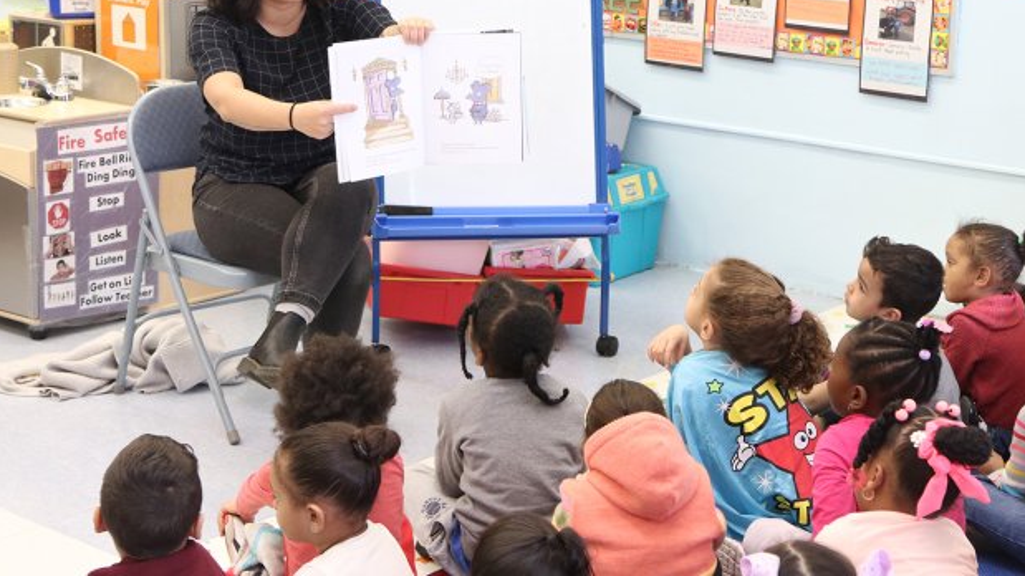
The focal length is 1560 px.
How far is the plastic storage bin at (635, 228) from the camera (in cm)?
510.9
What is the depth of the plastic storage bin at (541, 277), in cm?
457.8
